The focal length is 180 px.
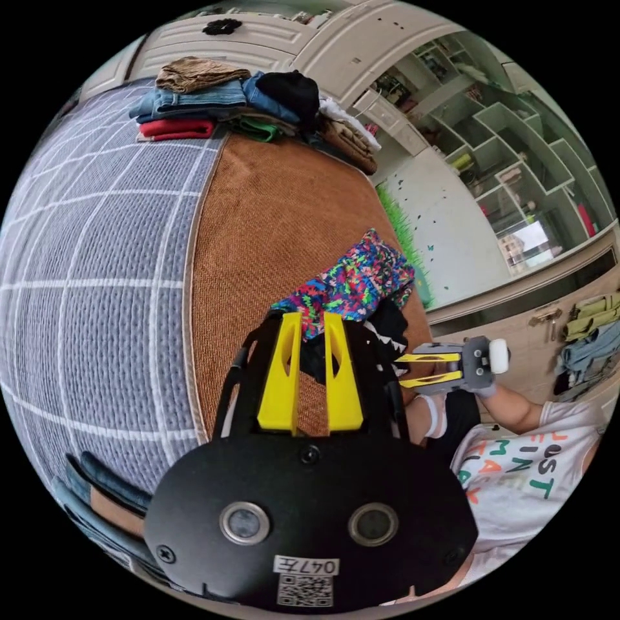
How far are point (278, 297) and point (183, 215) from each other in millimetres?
361

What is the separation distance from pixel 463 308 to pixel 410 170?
213.6 cm

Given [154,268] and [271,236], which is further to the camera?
[271,236]

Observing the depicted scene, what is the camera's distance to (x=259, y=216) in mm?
514

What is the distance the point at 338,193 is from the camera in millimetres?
810

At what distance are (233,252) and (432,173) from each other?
2.873 metres

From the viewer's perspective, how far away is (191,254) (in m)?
0.365

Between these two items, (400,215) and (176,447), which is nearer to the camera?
(176,447)

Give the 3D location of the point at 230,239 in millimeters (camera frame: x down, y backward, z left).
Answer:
(-208, -440, 222)

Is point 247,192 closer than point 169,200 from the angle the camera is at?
No

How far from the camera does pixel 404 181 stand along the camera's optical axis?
6.879 ft

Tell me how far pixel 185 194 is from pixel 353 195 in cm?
85.1

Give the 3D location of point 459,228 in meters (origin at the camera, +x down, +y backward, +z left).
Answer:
(-1.058, -1.631, -1.801)

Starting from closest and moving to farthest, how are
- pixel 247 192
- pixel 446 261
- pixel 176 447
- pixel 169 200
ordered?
1. pixel 176 447
2. pixel 169 200
3. pixel 247 192
4. pixel 446 261

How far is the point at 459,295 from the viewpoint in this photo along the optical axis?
5.896 ft

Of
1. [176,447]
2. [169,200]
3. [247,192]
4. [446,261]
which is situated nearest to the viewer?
[176,447]

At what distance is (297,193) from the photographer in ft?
2.118

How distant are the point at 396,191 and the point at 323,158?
6.879 feet

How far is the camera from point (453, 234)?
67.56 inches

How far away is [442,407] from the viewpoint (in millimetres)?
586

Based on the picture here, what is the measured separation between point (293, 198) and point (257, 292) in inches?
17.46

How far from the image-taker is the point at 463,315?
1932 millimetres

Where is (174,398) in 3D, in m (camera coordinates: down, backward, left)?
(0.162, -0.271, 0.270)
